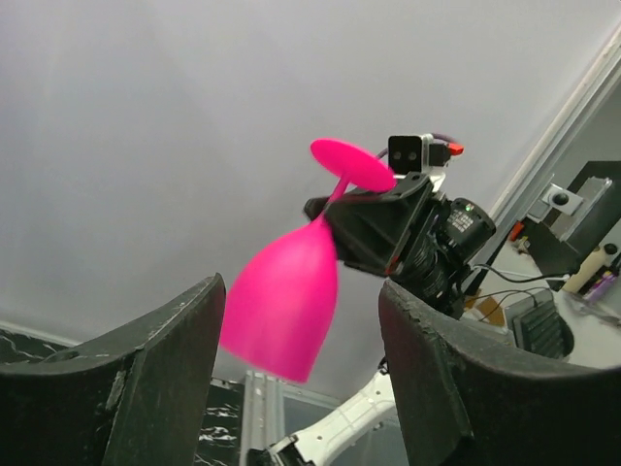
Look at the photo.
Relative to the camera, is the point at (x=581, y=25) nearer than the point at (x=346, y=320)? True or false?
Answer:
True.
What's the camera's distance to the point at (x=563, y=20)?
Answer:
Around 0.583 m.
Camera-to-point at (x=341, y=277) range?
Answer:
Around 0.761 m.
